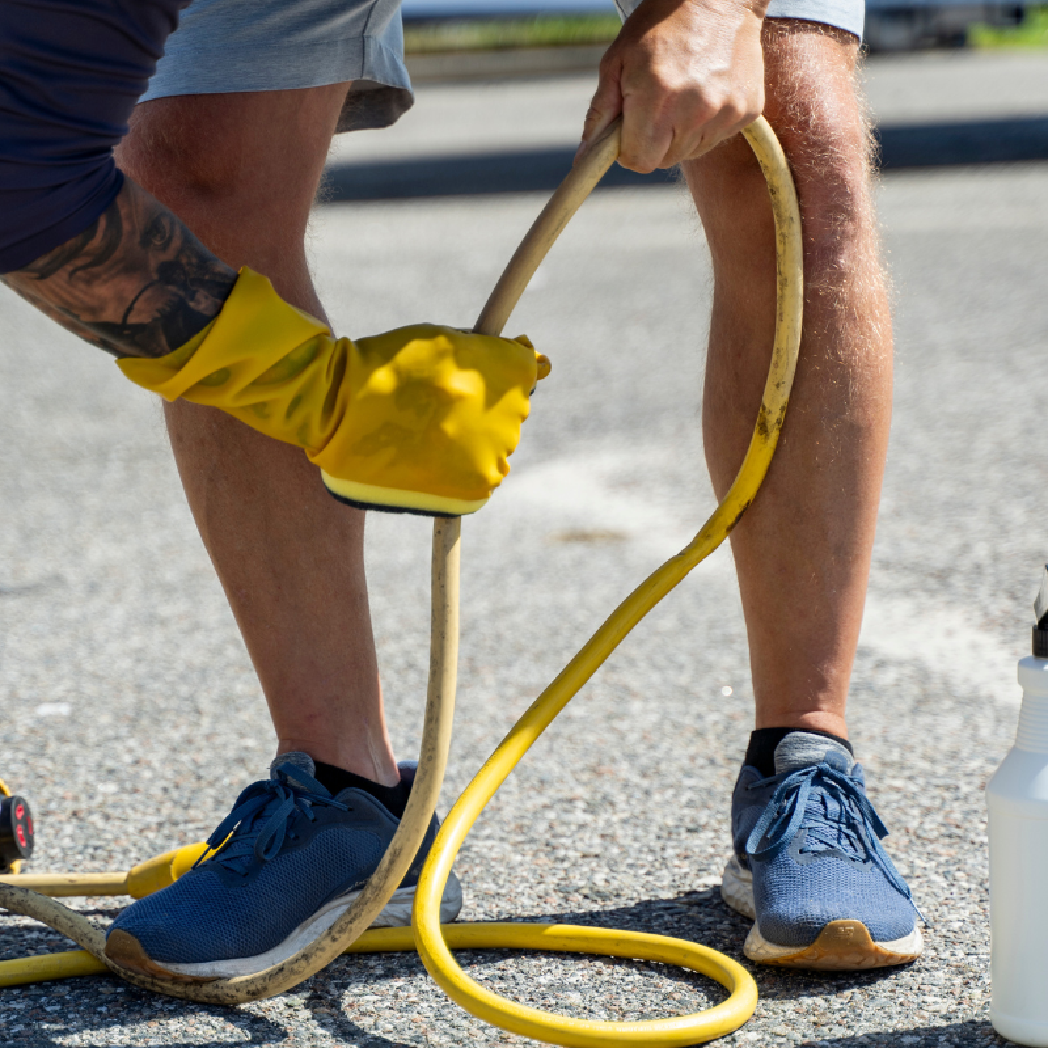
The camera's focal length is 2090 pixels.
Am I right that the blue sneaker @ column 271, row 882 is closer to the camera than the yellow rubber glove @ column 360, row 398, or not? No
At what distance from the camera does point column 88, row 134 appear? 107.0 centimeters
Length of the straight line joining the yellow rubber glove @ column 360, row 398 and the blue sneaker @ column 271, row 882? 33.6 centimeters
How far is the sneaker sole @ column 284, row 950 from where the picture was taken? 126.1 centimeters
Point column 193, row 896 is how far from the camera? 125.7 centimeters
